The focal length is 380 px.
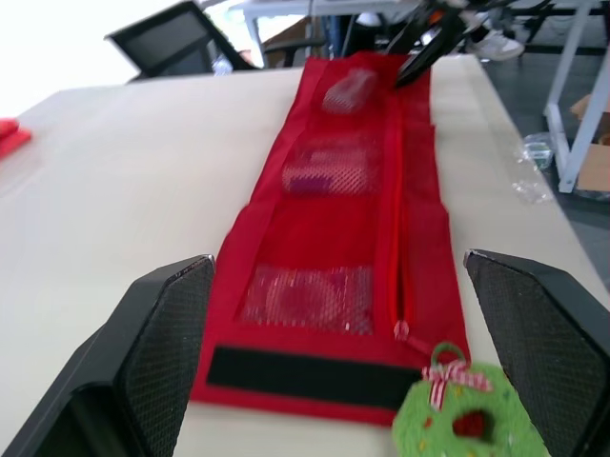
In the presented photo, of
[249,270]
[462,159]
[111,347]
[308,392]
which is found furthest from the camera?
[462,159]

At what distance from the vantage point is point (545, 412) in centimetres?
7.0

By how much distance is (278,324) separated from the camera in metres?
0.236

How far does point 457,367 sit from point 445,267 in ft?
0.295

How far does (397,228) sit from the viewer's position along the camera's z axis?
11.10 inches

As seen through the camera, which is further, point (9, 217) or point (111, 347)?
point (9, 217)

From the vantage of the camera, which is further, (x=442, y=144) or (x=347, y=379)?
(x=442, y=144)

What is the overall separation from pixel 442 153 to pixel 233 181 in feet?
0.703

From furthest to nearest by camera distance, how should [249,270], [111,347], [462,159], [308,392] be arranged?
[462,159]
[249,270]
[308,392]
[111,347]

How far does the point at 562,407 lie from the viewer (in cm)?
6.6

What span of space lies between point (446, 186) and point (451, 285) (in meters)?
0.120

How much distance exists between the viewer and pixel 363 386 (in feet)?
0.673

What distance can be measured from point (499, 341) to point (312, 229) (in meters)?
0.220

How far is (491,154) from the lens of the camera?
0.368 meters

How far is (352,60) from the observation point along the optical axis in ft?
1.599

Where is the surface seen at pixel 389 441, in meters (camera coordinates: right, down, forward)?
(0.042, 0.106, 0.186)

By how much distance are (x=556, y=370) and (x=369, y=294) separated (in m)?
0.179

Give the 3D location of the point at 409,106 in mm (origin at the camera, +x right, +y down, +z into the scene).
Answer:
(120, -143, 434)

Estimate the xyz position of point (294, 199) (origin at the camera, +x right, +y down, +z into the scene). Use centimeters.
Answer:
(-1.0, -2.6, 33.4)

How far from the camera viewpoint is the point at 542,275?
0.241 feet

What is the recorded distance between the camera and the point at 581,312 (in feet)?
0.209

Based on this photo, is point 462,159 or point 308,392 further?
point 462,159
